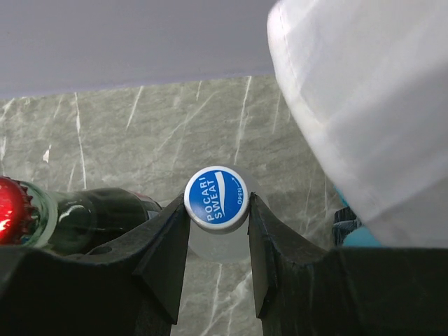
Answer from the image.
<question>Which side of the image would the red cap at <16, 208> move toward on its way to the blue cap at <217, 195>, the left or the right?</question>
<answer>right</answer>
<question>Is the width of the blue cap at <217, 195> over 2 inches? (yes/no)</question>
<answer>No.</answer>
